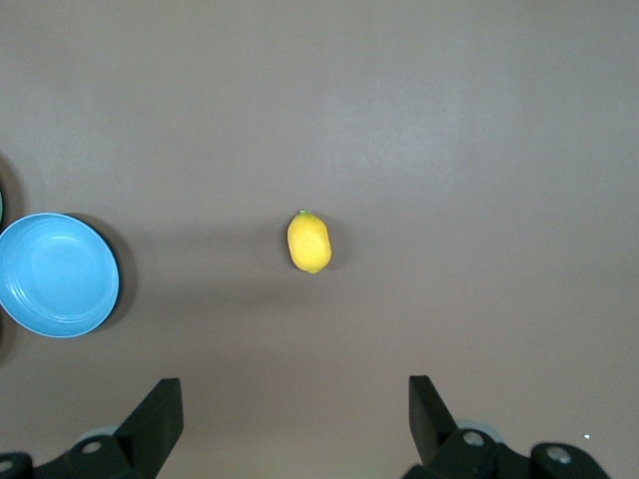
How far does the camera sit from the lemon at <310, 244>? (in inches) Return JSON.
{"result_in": 21.3}
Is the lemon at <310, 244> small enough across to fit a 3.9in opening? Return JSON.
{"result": true}
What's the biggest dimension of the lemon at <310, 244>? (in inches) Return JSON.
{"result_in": 3.7}
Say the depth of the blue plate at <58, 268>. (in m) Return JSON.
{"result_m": 0.609}
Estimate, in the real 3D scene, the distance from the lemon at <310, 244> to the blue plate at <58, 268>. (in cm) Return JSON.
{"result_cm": 41.0}
